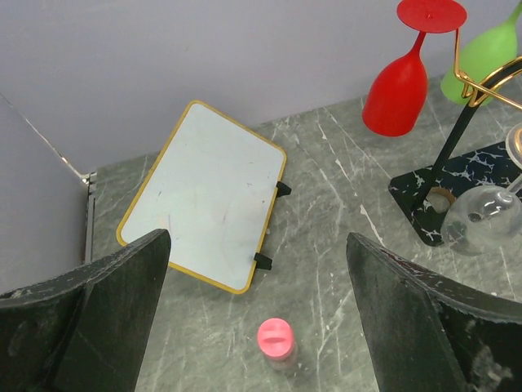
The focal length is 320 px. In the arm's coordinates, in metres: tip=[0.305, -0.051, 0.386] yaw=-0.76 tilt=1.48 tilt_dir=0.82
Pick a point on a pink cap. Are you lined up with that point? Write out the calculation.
Pink cap: pixel (276, 340)
Spot straight below the gripper: (286, 344)
Error right in the picture: about -0.010 m
Error up in the picture: about 0.004 m
Picture right, in the arm's axes = (cos(yaw), sin(yaw)) = (cos(-0.76), sin(-0.76)) = (0.725, -0.689)
Picture up, in the arm's axes = (-sin(yaw), cos(yaw)) = (0.689, 0.725)
Move = error right * picture right + error up * picture up = -0.010 * (0.725, -0.689) + 0.004 * (0.689, 0.725) = (-0.004, 0.010) m
Target = tip + move = (0.305, -0.051) + (-0.004, 0.010) = (0.301, -0.041) m
Distance to move = sqrt((-0.004)^2 + 0.010^2) = 0.011 m
Lined up (within 0.02 m)? 0.011 < 0.02, so yes
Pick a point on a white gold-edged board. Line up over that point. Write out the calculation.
White gold-edged board: pixel (205, 197)
Spot straight below the gripper: (286, 344)
Error right in the picture: about -0.124 m
Error up in the picture: about 0.228 m
Picture right, in the arm's axes = (cos(yaw), sin(yaw)) = (cos(-0.76), sin(-0.76)) = (0.725, -0.689)
Picture up, in the arm's axes = (-sin(yaw), cos(yaw)) = (0.689, 0.725)
Move = error right * picture right + error up * picture up = -0.124 * (0.725, -0.689) + 0.228 * (0.689, 0.725) = (0.067, 0.251) m
Target = tip + move = (0.305, -0.051) + (0.067, 0.251) = (0.372, 0.200) m
Distance to move = sqrt(0.067^2 + 0.251^2) = 0.260 m
Lined up to begin with (within 0.02 m)? 0.260 >= 0.02, so no
